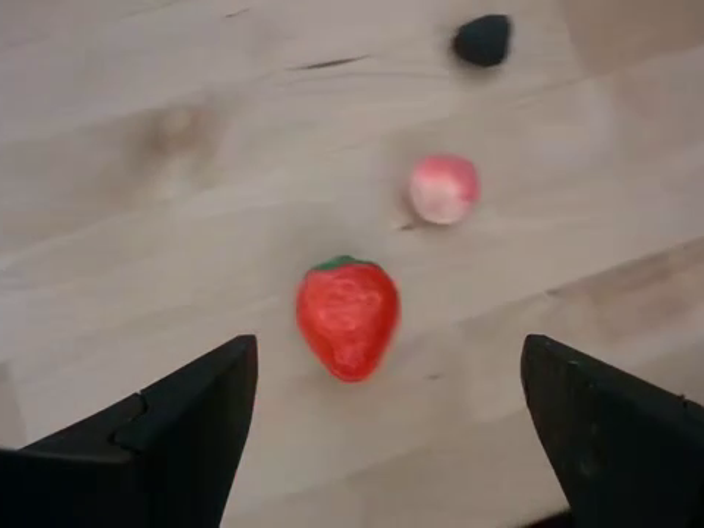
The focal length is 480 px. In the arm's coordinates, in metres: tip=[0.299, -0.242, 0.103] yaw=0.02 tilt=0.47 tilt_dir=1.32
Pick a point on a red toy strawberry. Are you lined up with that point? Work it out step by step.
Red toy strawberry: at (349, 298)
Where the gripper would land: (339, 339)
Gap right in the picture: about 0.004 m
Gap up in the picture: about 0.015 m
Picture right, in the arm's axes = (cos(yaw), sin(yaw)) = (cos(0.02), sin(0.02)) = (1.000, 0.020)
Picture up, in the arm's axes = (-sin(yaw), cos(yaw)) = (-0.020, 1.000)
Move = gap right * picture right + gap up * picture up = 0.004 * (1.000, 0.020) + 0.015 * (-0.020, 1.000) = (0.004, 0.015) m
New position = tip + move = (0.299, -0.242) + (0.004, 0.015) = (0.303, -0.227) m
Distance to move = sqrt(0.004^2 + 0.015^2) = 0.016 m
Lined up (within 0.02 m)? 0.016 < 0.02, so yes
